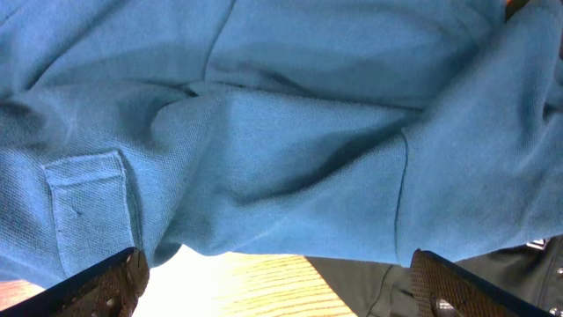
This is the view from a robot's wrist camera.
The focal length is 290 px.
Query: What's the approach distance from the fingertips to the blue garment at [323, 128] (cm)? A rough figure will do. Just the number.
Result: 13
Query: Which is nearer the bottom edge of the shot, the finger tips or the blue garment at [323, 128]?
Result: the finger tips
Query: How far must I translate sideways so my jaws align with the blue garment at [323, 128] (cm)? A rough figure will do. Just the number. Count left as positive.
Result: -3
